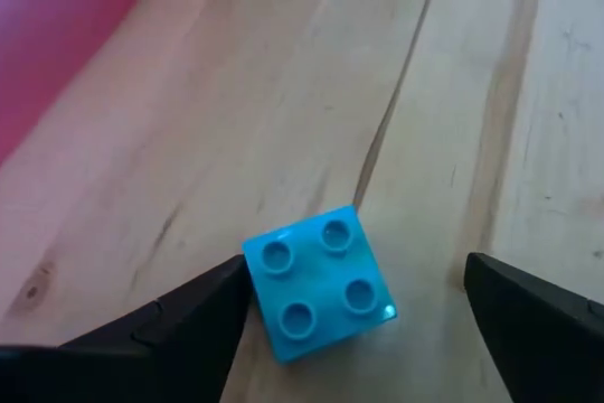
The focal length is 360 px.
With respect to the gripper tips, the lateral displacement of the small blue block at 319,283 is 12 mm to the left.
